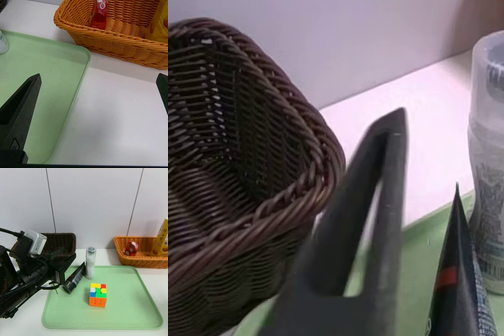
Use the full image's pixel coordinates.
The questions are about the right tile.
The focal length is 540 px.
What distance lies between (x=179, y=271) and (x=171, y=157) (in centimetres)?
18.4

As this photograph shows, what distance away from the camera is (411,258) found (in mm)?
332

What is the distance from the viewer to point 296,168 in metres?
0.31

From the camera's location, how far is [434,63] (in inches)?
19.53

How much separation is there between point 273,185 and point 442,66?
0.709 feet

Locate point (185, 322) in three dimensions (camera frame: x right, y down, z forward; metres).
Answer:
(-0.071, 0.075, 0.289)

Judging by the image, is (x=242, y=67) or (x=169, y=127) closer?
(x=242, y=67)

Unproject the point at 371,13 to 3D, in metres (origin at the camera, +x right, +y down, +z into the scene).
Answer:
(0.029, -0.124, 0.437)

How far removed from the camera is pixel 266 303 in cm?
31.7

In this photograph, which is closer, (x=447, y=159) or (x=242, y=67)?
(x=242, y=67)

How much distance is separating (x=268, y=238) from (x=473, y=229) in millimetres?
106

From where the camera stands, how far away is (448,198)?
37.0cm

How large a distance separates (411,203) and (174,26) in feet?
0.63

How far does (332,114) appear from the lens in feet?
1.50

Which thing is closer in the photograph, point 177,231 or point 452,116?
point 177,231

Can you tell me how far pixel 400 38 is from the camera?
0.46m

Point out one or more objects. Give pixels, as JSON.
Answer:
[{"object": "dark tapered tube", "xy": [457, 321]}]

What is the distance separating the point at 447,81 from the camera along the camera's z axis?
0.47 meters
